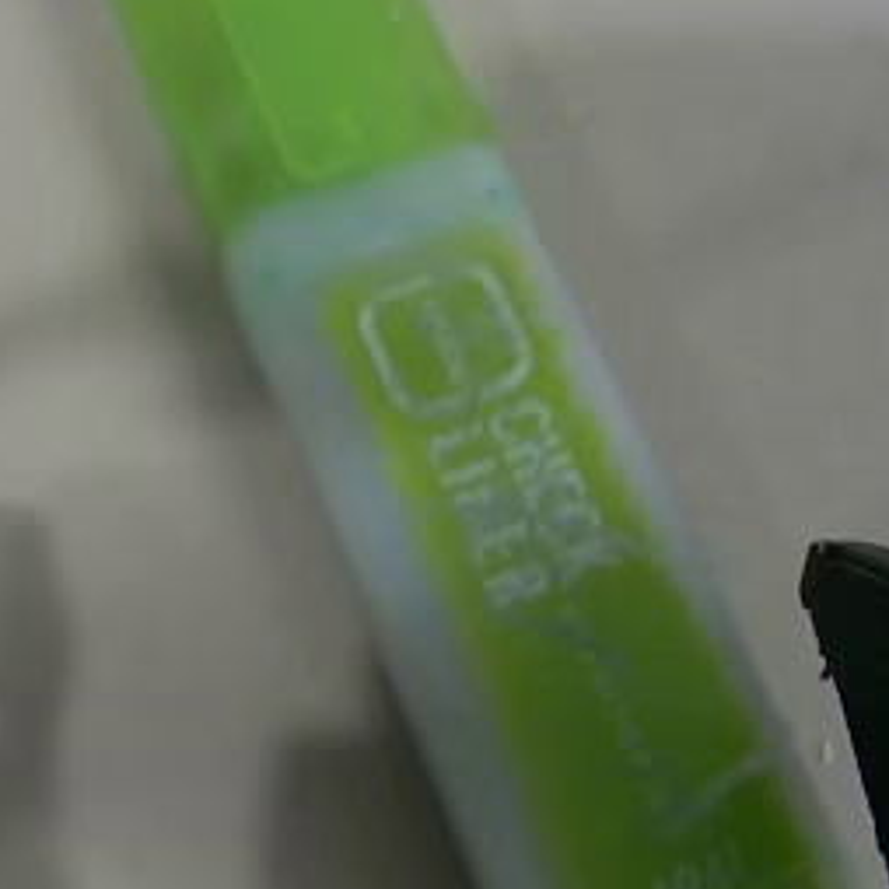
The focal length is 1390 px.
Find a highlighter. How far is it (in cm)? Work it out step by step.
Location: (523, 645)
Opposite edges: (360, 578), (649, 452)
Apparent size = sqrt((649 - 360)^2 + (578 - 452)^2) = 315 px
True size: about 2.4 cm
Distance = focal length * true size / apparent size = 1390 * 2.4 / 315 = 10.6 cm
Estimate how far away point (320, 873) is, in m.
0.11
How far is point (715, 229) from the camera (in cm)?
12.6
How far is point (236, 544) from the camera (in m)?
0.12
